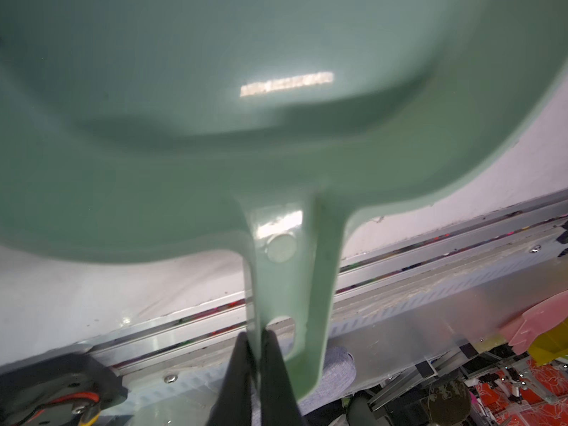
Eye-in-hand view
Question: The spot at x=43, y=100: less than 30mm from camera?
Answer: nope

Question: Determine whether the spot at x=205, y=374 or the spot at x=508, y=187 is closer to the camera.
Answer: the spot at x=508, y=187

Question: Measure the spot at x=508, y=187 to the spot at x=397, y=296, straight line.
Answer: about 114mm

Question: Need depth of the spot at x=151, y=296 from the camera.
Answer: about 111mm

Question: Length of the straight line joining the spot at x=503, y=207 and the spot at x=22, y=374?
Answer: about 314mm

